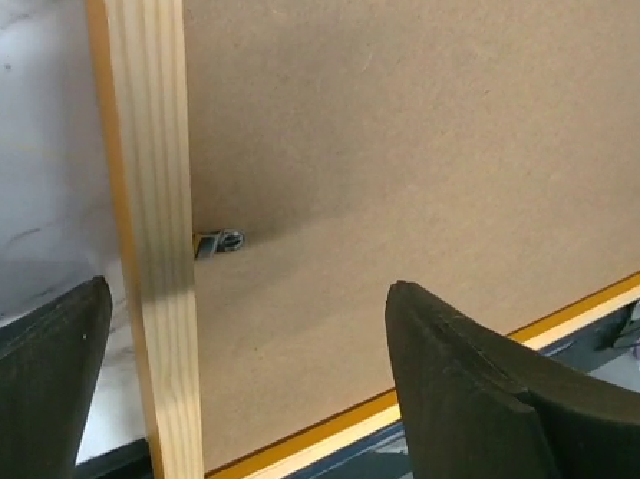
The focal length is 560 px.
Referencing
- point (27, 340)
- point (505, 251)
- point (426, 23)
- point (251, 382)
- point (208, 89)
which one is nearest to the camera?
point (27, 340)

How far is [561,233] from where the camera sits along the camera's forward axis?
0.280 meters

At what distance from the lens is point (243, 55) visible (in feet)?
0.430

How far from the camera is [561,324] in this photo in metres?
0.330

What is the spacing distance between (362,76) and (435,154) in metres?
0.048

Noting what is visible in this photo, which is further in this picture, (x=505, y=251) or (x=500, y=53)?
(x=505, y=251)

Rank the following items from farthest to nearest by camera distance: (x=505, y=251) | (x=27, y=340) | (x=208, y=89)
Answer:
(x=505, y=251) → (x=208, y=89) → (x=27, y=340)

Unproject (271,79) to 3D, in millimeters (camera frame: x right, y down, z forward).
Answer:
(-12, -40, 140)

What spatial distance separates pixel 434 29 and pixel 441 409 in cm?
10.6

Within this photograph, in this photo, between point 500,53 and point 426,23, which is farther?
point 500,53

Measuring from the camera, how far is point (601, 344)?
428 millimetres

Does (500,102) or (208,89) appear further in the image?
(500,102)

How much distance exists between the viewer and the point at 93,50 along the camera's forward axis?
0.114 meters

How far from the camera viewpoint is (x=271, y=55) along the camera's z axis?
13.6 cm

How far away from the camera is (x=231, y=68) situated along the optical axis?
0.432ft

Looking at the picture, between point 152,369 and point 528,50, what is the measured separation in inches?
6.16

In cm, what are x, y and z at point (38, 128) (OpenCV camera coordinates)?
(-6.2, -2.5, 11.9)

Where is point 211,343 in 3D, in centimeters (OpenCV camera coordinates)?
(-3.6, 3.4, 18.4)

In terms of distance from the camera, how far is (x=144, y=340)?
0.505 ft

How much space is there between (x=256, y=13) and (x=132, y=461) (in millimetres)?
171

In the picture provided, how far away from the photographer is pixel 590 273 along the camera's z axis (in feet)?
1.088

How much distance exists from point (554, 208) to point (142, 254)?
0.197 m

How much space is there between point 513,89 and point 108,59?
0.140 metres
